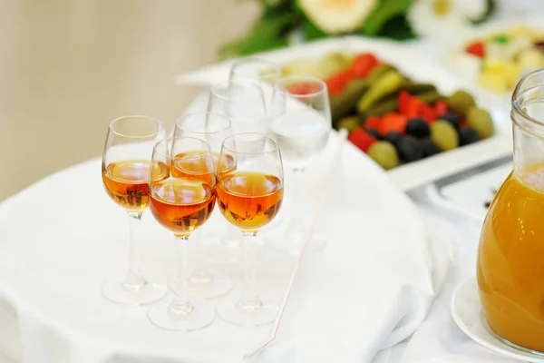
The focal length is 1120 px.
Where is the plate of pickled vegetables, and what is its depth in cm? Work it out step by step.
Location: (395, 107)
Edges: (183, 74), (510, 151)
Apparent size = sqrt((510 - 183)**2 + (151 - 74)**2) = 336 px
True size ~ 36.5 cm
Distance = focal length * true size / apparent size = 1120 * 36.5 / 336 = 121.7 cm
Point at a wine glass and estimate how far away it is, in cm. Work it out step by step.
Location: (182, 220)
Edges: (180, 328), (182, 136)
Apparent size = sqrt((182 - 180)**2 + (328 - 136)**2) = 192 px
True size ~ 14.1 cm
Distance = focal length * true size / apparent size = 1120 * 14.1 / 192 = 82.2 cm
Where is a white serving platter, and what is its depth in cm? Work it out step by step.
Location: (410, 69)
Edges: (181, 74), (510, 142)
Apparent size = sqrt((510 - 181)**2 + (142 - 74)**2) = 336 px
True size ~ 39.8 cm
Distance = focal length * true size / apparent size = 1120 * 39.8 / 336 = 132.7 cm
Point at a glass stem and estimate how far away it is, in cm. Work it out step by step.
Location: (133, 259)
Edges: (133, 211), (133, 289)
Apparent size = 289 - 211 = 78 px
True size ~ 6.0 cm
Distance = focal length * true size / apparent size = 1120 * 6.0 / 78 = 86.2 cm
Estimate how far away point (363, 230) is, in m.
0.945
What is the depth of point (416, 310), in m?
0.867
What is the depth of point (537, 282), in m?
0.795
